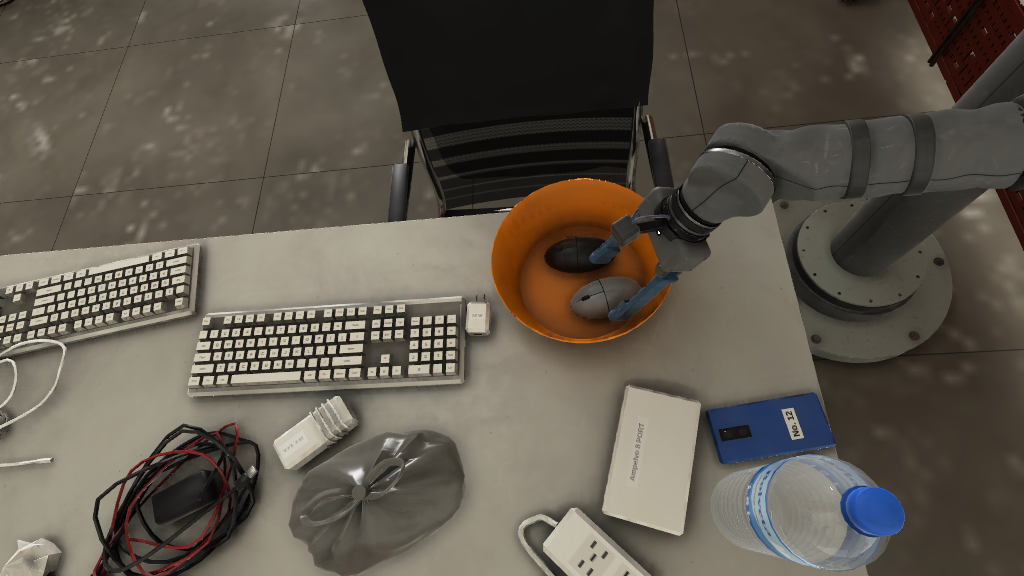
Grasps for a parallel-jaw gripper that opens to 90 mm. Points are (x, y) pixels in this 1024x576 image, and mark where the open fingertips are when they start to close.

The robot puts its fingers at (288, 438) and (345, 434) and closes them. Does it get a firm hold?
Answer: No

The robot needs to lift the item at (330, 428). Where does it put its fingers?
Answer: [[310, 408], [329, 459]]

